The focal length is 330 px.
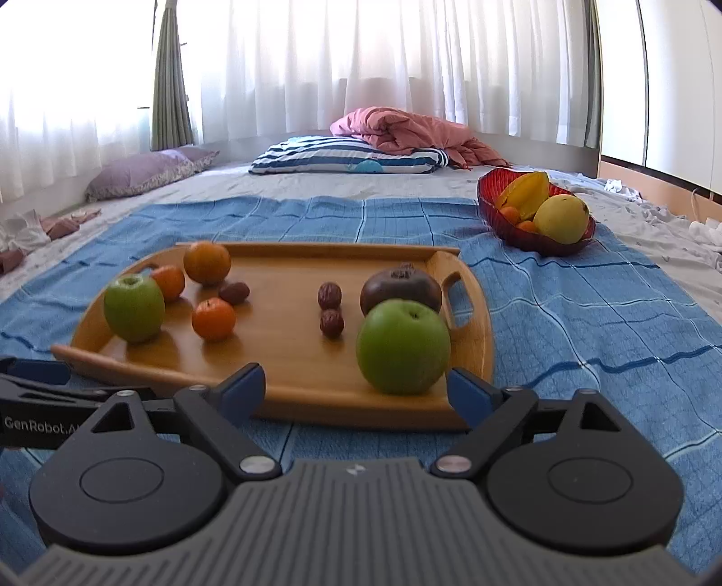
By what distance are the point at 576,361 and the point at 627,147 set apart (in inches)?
57.54

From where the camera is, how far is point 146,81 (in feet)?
4.372

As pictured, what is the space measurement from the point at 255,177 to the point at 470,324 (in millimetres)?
1063

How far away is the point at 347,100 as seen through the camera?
1483 millimetres

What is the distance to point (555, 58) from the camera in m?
1.225

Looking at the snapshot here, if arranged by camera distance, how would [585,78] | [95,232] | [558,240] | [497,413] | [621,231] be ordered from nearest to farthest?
[497,413] → [558,240] → [621,231] → [95,232] → [585,78]

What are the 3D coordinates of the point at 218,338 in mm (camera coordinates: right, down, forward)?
(-111, 42, 253)

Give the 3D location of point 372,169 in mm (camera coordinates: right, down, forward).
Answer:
(49, -394, 1081)

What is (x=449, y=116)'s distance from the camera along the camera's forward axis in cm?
147.4

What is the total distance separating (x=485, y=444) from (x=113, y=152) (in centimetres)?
171.6

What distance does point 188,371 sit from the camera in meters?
0.227

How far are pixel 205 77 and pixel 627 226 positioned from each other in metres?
1.935

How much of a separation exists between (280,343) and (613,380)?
27.3 cm

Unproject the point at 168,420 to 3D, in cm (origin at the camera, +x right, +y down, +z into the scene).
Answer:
(-5.1, 3.6, 7.6)

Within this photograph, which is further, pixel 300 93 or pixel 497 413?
pixel 300 93

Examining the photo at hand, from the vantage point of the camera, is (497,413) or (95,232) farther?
(95,232)

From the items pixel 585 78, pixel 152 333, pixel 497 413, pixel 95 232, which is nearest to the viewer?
pixel 497 413

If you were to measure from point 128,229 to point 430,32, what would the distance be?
5.217 ft

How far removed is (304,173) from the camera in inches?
44.91

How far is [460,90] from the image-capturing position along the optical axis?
138.7 centimetres

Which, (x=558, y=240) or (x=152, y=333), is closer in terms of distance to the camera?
(x=152, y=333)

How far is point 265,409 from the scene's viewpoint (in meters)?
0.190

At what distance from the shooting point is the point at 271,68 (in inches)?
55.75
